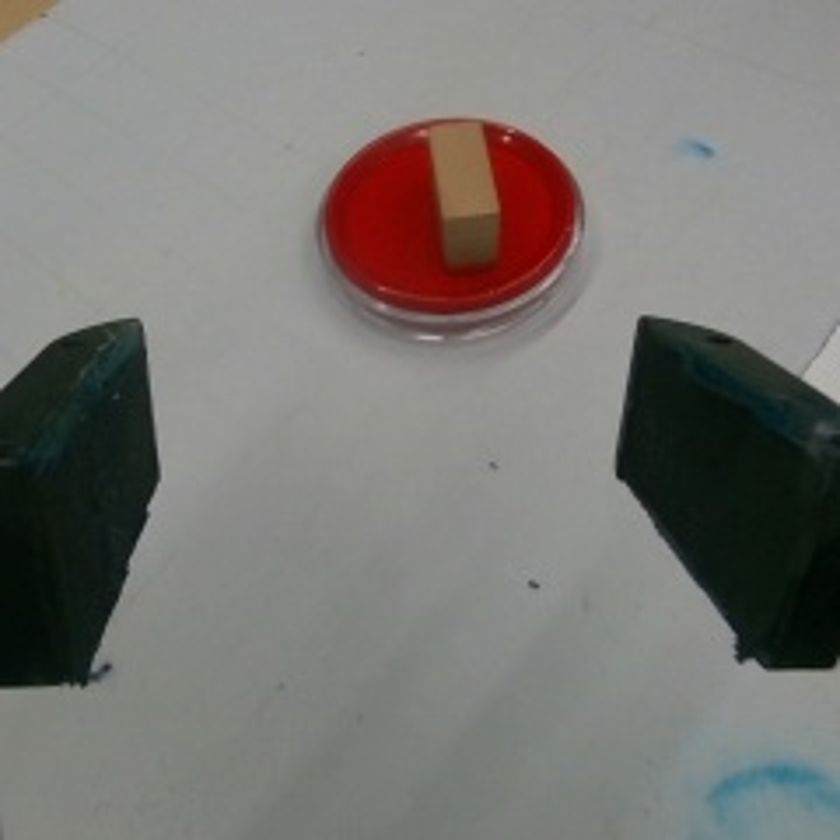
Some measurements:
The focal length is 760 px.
The maximum extent of the wooden block @ [456, 138] is roughly 1.6 inches.
To fit around the wooden block @ [456, 138], the fingers should spread 0.6 inches.
